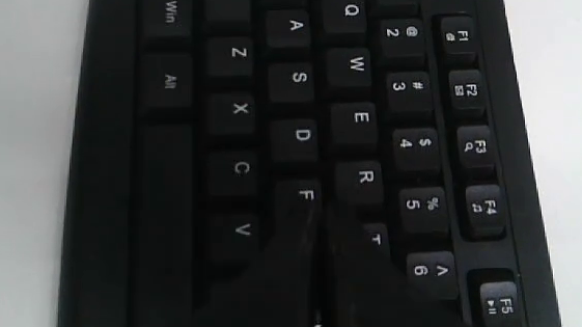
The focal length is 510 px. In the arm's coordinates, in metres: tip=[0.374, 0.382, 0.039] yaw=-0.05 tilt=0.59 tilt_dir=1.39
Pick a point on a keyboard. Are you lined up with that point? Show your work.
Keyboard: at (278, 59)
Where the gripper would land: (308, 260)
Offset right in the image: about -0.010 m
Offset up in the image: about 0.063 m
Image right, in the arm's axes = (cos(yaw), sin(yaw)) = (cos(-0.05), sin(-0.05)) = (0.999, -0.050)
Image up, in the arm's axes = (-sin(yaw), cos(yaw)) = (0.050, 0.999)
Move = offset right * image right + offset up * image up = -0.010 * (0.999, -0.050) + 0.063 * (0.050, 0.999) = (-0.007, 0.063) m
Goal = tip + move = (0.374, 0.382) + (-0.007, 0.063) = (0.367, 0.445) m
Distance to move = sqrt((-0.007)^2 + 0.063^2) = 0.063 m
Lined up (within 0.02 m)? 0.063 >= 0.02, so no
